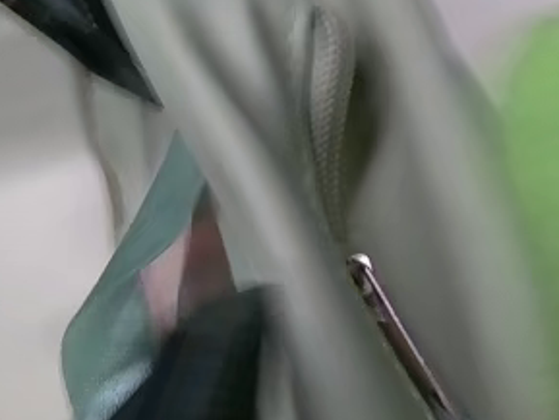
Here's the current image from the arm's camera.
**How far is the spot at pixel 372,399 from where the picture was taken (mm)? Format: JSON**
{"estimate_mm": 86}

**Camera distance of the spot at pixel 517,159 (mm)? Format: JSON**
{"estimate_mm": 88}

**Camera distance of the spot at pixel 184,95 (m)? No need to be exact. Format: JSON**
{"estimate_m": 0.11}

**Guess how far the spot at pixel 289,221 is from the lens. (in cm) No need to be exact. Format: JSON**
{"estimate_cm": 10}

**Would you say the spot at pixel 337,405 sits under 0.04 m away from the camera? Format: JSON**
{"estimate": false}

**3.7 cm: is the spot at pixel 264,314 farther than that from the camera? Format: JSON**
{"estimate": true}

